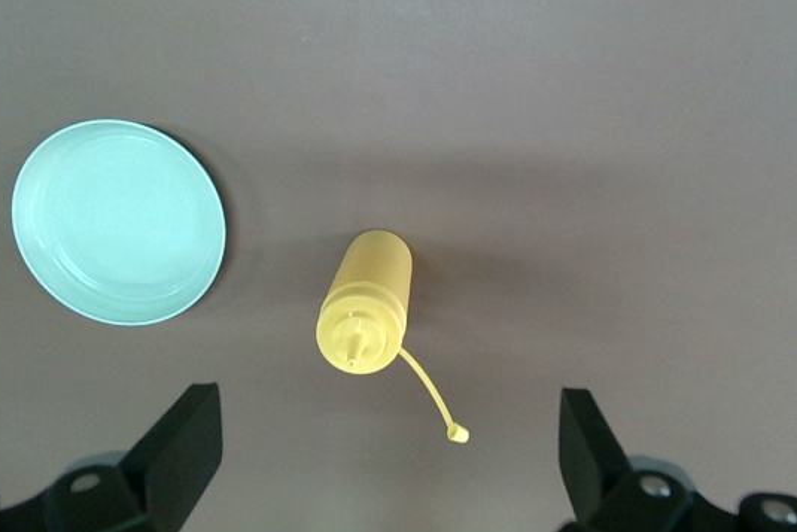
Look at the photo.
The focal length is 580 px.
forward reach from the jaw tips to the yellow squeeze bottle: 23 cm
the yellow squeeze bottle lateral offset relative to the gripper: left: 4 cm
